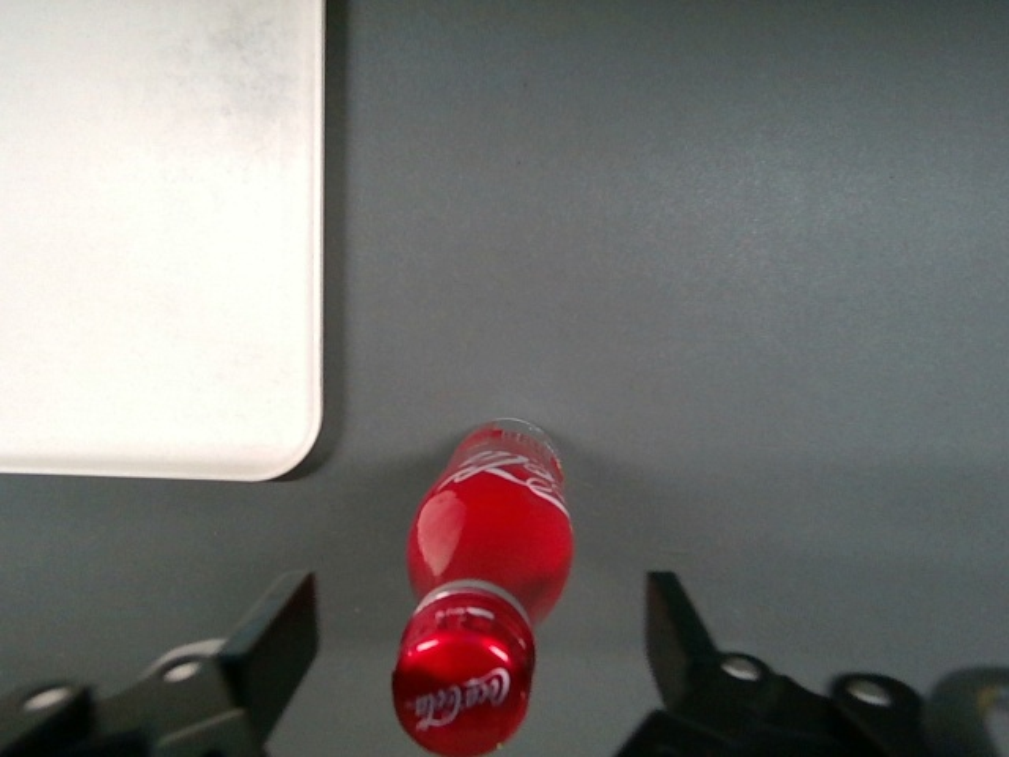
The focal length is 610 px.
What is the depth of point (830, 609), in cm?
28.8
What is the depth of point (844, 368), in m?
0.281
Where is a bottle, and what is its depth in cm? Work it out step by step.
Location: (489, 544)
Edge pixels: (407, 565), (550, 609)
Apparent span = sqrt((550 - 407)^2 + (609 - 565)^2) = 150 px
True span ≈ 4.2 cm
Distance = focal length * true span / apparent span = 610 * 4.2 / 150 = 17.1 cm
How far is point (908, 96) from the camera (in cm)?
27.3
